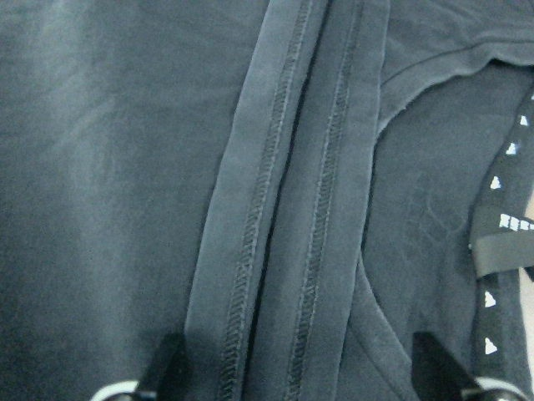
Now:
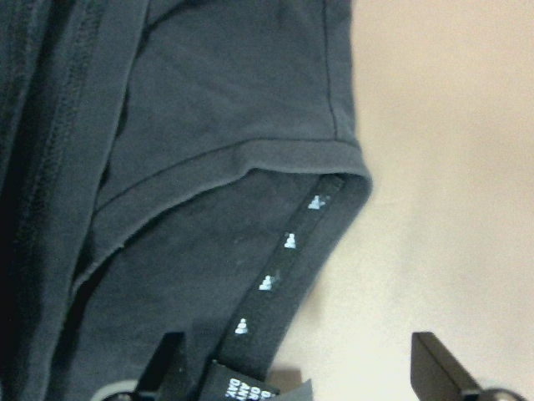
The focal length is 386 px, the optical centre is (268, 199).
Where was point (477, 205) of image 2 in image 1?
out of view
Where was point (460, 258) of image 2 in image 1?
out of view
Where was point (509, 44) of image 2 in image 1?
out of view
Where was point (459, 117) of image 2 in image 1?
out of view
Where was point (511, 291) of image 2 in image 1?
out of view
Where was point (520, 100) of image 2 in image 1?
out of view
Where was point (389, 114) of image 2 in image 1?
out of view
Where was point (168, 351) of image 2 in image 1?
on the gripper
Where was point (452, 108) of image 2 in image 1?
out of view
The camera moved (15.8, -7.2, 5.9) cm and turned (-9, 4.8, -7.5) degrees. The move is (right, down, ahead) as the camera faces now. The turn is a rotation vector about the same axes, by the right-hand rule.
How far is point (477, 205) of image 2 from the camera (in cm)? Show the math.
In image 1: out of view, so can't triangulate
Depth by eye: about 19.6 cm
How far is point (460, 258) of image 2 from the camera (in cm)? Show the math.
In image 1: out of view, so can't triangulate
Depth by eye: about 19.0 cm
